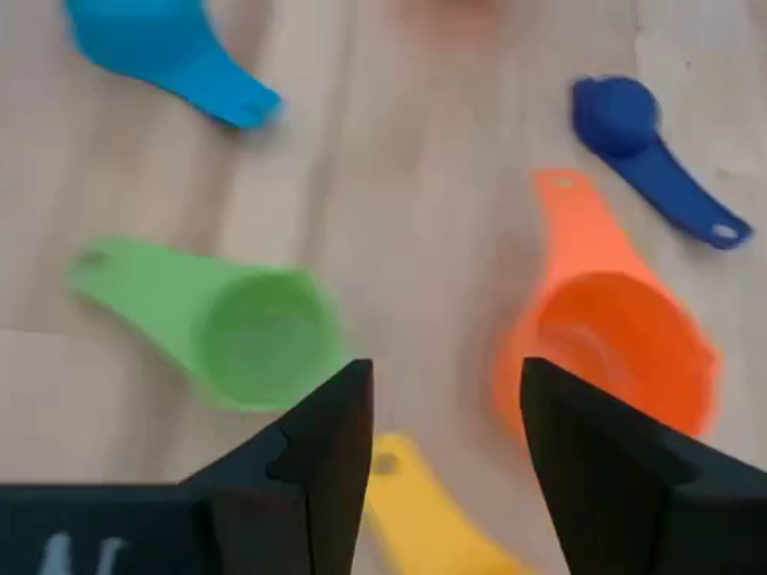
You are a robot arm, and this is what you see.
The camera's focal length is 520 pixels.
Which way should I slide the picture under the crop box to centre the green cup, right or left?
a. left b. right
b
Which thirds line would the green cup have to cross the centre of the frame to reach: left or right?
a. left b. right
b
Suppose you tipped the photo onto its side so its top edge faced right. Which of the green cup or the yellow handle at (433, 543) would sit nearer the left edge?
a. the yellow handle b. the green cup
a
